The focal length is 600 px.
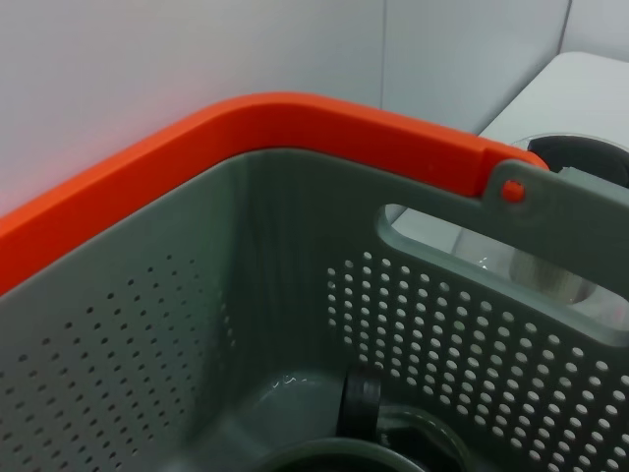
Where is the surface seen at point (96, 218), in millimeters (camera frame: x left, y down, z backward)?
(82, -8, -233)

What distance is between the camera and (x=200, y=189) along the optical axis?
0.264 metres

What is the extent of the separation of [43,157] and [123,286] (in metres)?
0.065

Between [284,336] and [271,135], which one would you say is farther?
[284,336]

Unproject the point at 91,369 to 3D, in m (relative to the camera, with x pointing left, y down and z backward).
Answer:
(0.095, 0.057, -0.265)

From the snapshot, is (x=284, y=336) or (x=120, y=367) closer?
(x=120, y=367)

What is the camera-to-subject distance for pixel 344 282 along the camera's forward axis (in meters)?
0.311

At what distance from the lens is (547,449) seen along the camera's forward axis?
0.290 m

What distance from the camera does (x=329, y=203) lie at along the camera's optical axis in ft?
0.926

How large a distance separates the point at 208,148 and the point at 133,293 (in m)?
0.071

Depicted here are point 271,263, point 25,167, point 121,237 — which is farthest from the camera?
point 271,263

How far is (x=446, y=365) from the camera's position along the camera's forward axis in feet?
1.003

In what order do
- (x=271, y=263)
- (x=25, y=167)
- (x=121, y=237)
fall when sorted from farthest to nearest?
(x=271, y=263), (x=121, y=237), (x=25, y=167)

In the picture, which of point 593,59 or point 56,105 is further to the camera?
point 593,59

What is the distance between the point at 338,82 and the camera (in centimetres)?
34.5

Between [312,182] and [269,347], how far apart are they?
12.2 cm

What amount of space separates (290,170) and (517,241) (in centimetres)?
10.5

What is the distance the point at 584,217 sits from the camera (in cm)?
21.2

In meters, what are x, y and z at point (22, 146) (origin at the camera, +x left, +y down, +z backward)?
(0.098, -0.032, -0.208)

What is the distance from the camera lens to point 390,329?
0.315 meters

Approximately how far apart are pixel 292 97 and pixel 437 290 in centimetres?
11.0

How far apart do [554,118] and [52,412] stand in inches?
20.06

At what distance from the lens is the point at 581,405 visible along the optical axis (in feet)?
0.853
